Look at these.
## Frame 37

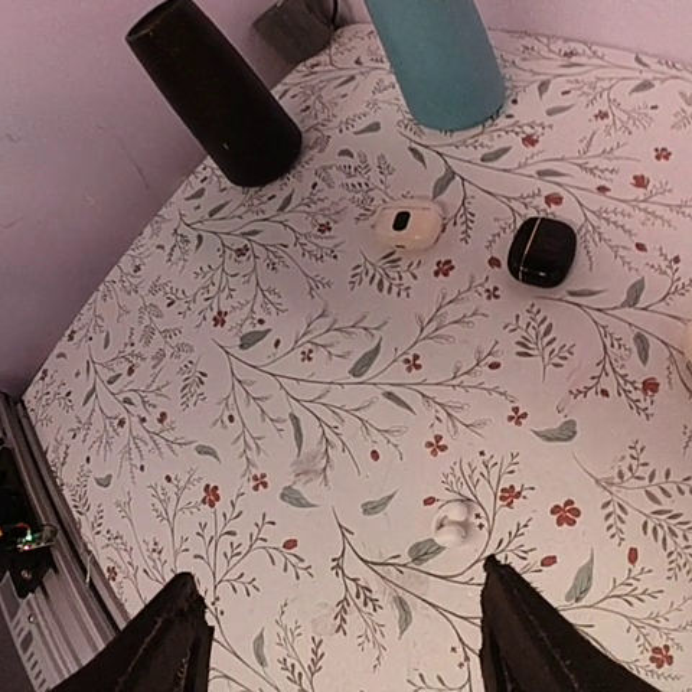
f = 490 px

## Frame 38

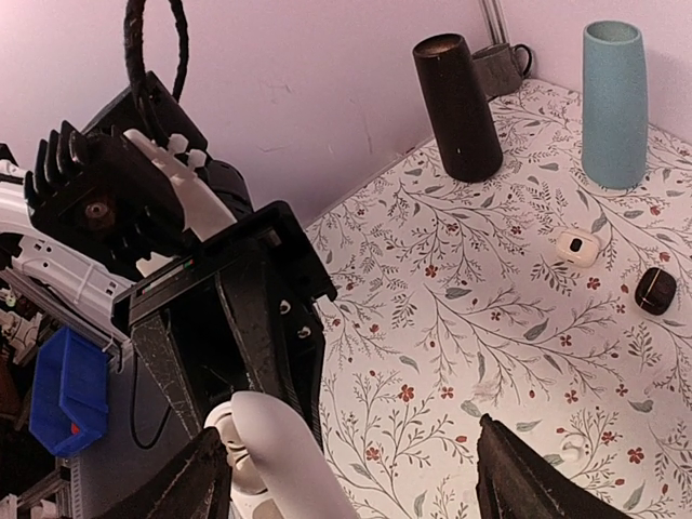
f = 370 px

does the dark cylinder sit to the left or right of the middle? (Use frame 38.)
right

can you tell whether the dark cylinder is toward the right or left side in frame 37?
left

